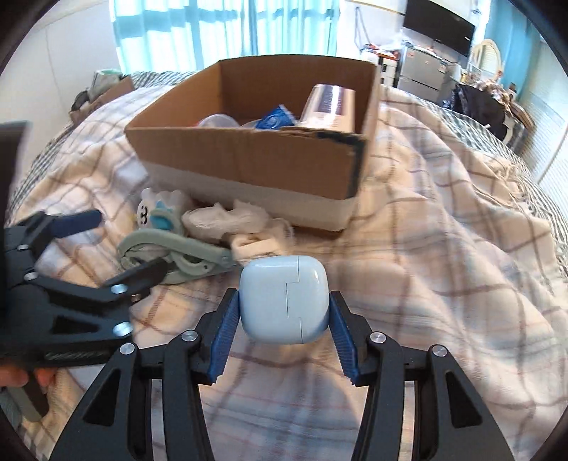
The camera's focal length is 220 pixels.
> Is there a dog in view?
No, there is no dog in view.
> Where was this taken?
It was taken in a room, over a bed with rumpled covers.
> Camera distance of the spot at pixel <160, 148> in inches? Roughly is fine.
6
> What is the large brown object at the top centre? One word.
Box
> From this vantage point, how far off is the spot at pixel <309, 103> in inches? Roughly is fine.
5
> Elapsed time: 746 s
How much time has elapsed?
746 seconds
